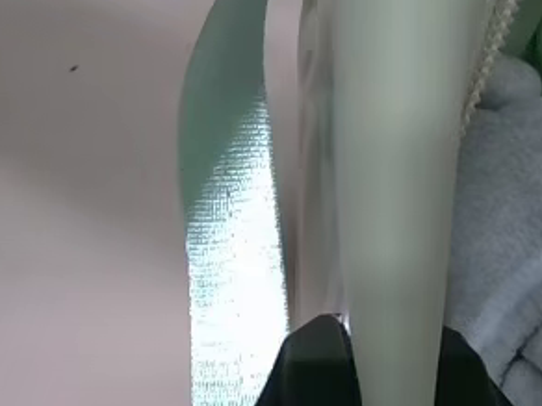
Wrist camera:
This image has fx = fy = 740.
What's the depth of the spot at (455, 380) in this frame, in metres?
0.067 metres.
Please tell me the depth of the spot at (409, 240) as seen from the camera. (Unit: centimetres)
6.7 centimetres.
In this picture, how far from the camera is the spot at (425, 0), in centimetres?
6.7 centimetres.
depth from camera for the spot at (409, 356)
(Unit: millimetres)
68 millimetres.
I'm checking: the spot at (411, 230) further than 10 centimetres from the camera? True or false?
False.
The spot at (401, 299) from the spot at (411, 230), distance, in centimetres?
0.6 centimetres.
